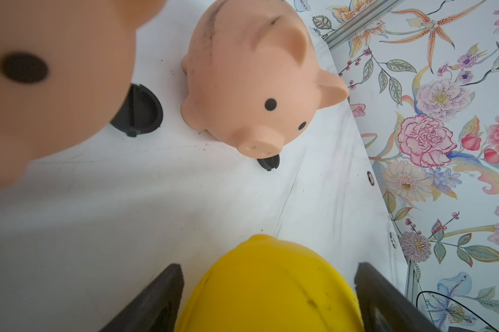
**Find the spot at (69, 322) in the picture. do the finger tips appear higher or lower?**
higher

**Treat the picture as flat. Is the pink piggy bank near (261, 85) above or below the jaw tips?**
above

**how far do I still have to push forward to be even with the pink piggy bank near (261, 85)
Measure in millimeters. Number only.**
65

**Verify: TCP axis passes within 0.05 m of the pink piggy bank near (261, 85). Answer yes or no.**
no

